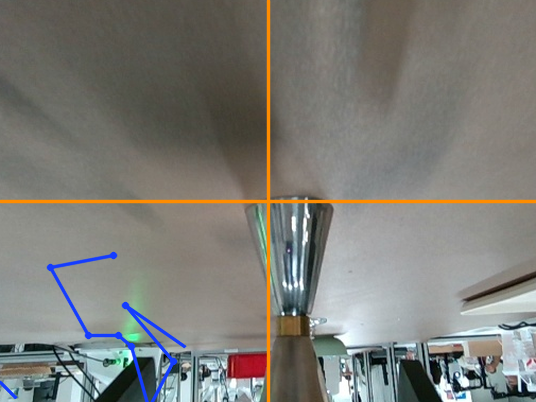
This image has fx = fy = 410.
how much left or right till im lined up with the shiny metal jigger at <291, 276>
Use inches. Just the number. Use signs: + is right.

0.2

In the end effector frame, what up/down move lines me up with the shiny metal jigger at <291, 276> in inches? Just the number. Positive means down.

-1.6

